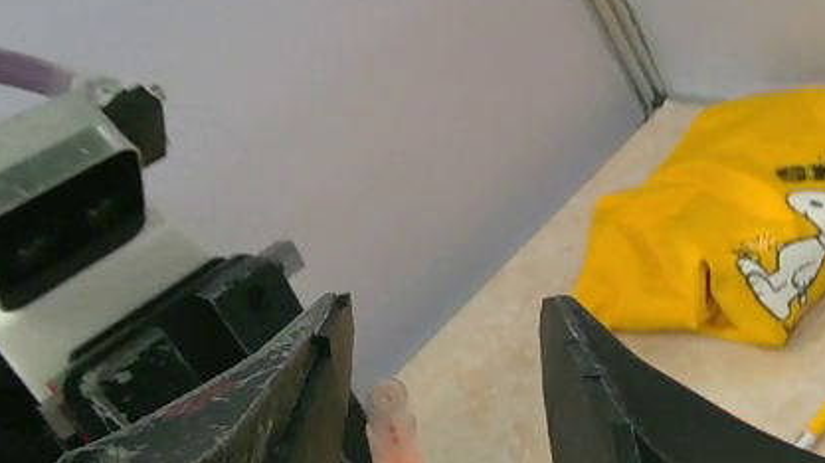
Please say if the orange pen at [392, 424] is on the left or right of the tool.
left

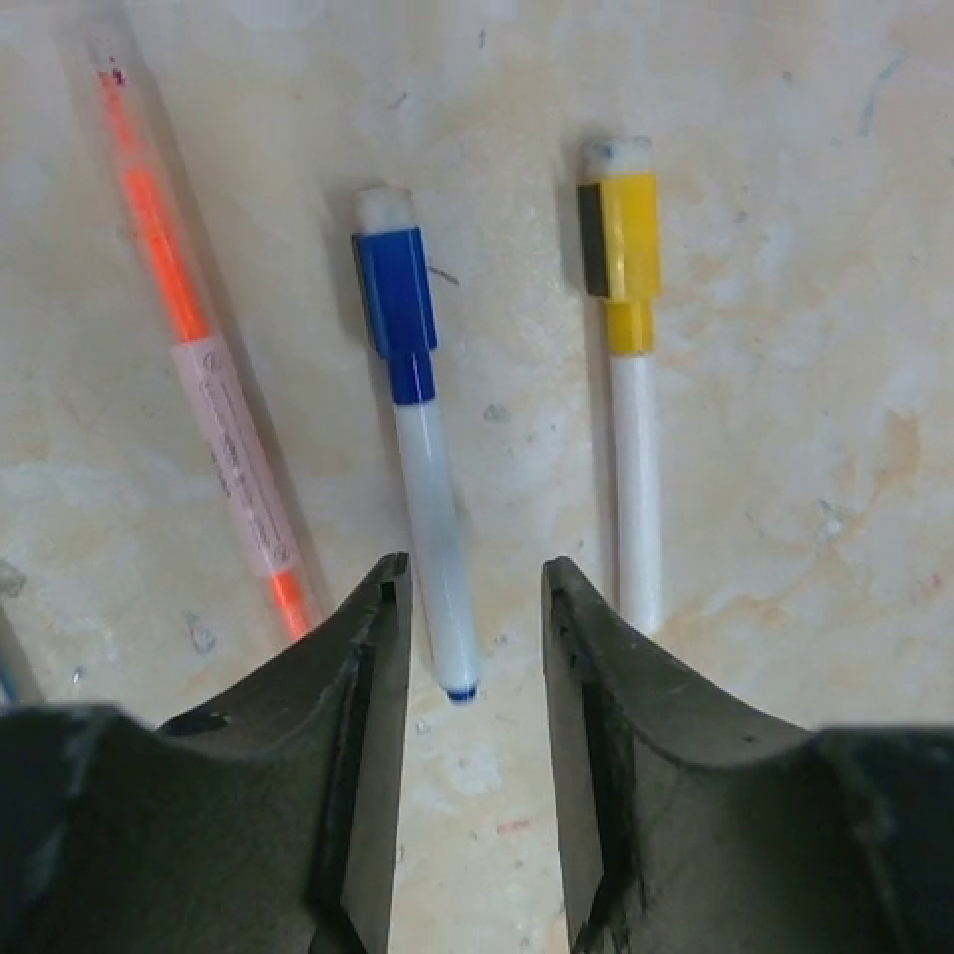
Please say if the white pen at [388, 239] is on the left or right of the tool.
left

